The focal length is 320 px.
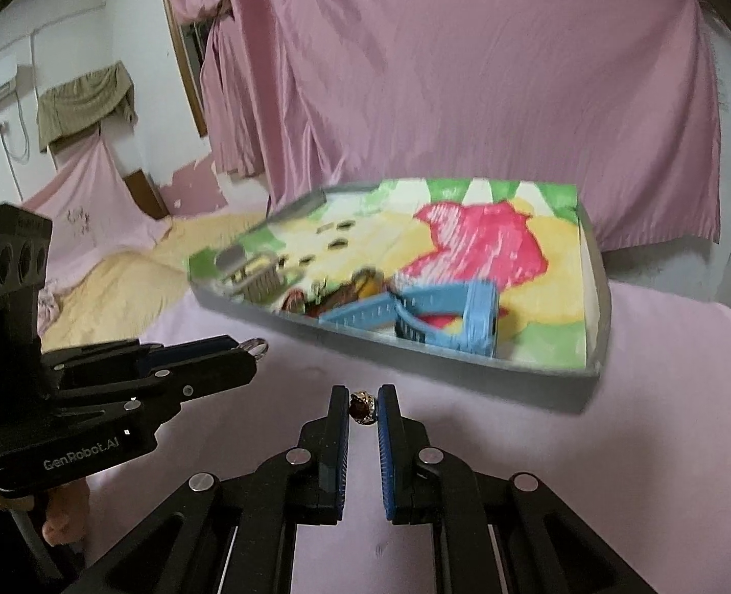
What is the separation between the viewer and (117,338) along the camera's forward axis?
84.4 cm

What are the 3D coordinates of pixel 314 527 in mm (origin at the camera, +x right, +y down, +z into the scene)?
(-23, 108, 118)

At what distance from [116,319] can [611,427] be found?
4.557 feet

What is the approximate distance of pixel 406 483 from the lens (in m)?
0.07

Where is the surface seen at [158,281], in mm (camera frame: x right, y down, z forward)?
(-870, -78, 1119)

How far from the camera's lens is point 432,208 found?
34.6cm

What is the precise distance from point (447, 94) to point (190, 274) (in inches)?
32.77

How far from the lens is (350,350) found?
0.631ft

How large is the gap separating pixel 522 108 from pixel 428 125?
0.937ft

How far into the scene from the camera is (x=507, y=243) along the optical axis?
0.27 m

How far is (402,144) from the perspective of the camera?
865mm

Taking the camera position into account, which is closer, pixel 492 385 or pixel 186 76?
pixel 492 385

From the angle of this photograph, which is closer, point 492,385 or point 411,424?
point 411,424

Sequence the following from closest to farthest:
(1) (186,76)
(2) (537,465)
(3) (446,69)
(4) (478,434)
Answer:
(2) (537,465)
(4) (478,434)
(3) (446,69)
(1) (186,76)

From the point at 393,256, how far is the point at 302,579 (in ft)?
0.86

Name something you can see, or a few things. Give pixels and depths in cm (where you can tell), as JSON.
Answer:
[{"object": "blue watch", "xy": [438, 311], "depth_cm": 20.2}, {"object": "small dark-stoned ring", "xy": [362, 406]}, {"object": "pink cloth", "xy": [662, 431]}]

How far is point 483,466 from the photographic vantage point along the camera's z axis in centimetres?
12.8

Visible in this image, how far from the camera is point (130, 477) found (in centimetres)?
14.4
